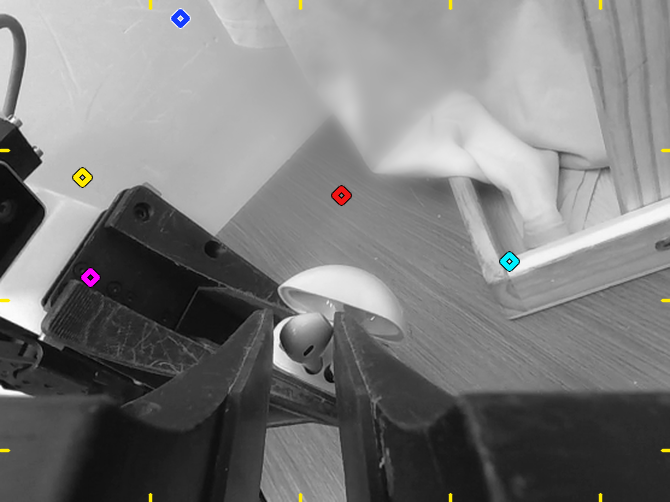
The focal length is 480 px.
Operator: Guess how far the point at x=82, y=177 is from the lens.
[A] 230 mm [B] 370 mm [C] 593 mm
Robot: [C] 593 mm
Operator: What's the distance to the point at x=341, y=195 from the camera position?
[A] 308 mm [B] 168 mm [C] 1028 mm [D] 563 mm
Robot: [D] 563 mm
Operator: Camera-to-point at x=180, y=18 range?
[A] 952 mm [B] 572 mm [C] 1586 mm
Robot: [B] 572 mm
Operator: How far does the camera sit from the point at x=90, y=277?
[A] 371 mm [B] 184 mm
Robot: [B] 184 mm
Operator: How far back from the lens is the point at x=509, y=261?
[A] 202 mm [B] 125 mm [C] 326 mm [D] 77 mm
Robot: [C] 326 mm
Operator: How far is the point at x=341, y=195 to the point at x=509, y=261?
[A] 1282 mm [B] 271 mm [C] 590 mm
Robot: [B] 271 mm
